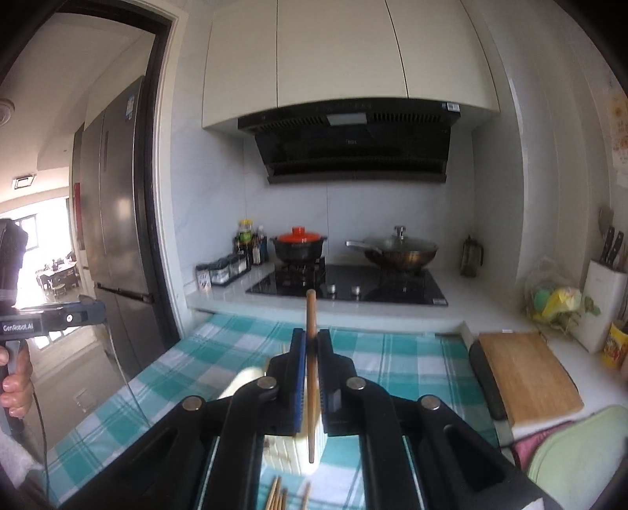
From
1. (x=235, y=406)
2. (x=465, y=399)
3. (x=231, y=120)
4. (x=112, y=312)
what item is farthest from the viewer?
(x=112, y=312)

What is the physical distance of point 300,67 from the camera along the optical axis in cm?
68.8

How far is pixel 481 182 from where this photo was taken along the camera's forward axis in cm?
85.5

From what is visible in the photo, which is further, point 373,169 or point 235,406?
point 373,169

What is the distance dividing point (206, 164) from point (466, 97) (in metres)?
1.121

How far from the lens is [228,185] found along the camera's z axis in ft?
3.762

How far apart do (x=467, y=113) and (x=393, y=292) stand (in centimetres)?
79.8

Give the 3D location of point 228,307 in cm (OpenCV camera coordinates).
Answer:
(-29.8, 13.3, 84.0)

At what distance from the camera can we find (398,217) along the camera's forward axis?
3.698 feet

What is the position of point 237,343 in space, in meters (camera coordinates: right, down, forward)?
(-0.218, 0.217, 0.681)

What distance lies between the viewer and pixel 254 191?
4.254 feet

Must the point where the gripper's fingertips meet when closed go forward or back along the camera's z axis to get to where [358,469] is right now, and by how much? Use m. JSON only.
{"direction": "forward", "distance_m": 0.162}

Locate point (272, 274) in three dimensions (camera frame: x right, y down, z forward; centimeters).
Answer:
(-17.1, 1.4, 111.5)

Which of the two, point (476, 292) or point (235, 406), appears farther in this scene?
point (476, 292)

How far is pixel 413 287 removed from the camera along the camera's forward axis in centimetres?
84.9

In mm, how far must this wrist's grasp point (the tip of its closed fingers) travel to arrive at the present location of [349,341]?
578

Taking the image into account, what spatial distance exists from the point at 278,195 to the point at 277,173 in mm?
154

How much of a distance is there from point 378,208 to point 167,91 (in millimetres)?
1105

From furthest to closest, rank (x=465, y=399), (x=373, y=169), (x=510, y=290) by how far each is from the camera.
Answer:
(x=373, y=169), (x=510, y=290), (x=465, y=399)

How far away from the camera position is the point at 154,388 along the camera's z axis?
1.504ft

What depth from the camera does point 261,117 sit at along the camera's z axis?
2.640ft

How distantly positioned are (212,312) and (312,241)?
492 millimetres

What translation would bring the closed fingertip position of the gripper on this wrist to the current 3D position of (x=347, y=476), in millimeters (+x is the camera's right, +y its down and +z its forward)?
(60, 295, 152)

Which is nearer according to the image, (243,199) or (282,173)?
(282,173)

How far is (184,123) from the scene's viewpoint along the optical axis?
759 millimetres

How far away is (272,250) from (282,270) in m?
0.360

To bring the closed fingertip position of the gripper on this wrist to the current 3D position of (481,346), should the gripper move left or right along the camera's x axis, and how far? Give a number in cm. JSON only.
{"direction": "right", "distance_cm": 42.3}
